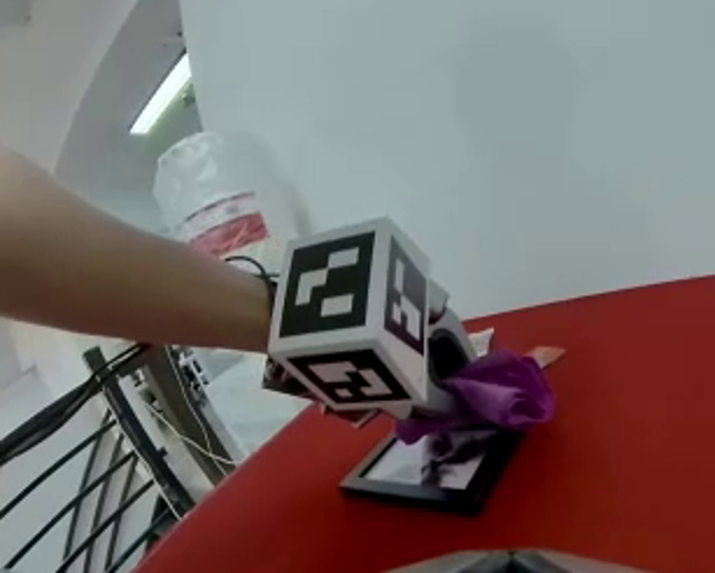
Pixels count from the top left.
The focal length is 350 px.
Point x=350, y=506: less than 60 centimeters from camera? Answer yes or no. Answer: Yes.
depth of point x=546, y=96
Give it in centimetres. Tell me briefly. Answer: The depth of point x=546, y=96 is 57.8 centimeters.
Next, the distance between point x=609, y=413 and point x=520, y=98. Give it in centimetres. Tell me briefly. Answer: Point x=609, y=413 and point x=520, y=98 are 60.1 centimeters apart.
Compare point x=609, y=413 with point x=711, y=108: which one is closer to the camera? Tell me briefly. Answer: Of point x=609, y=413 and point x=711, y=108, nearest the camera position is point x=609, y=413.
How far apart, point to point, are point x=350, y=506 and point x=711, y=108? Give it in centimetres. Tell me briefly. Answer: Measured in 3D, the distance from point x=350, y=506 to point x=711, y=108 is 81.1 centimeters.
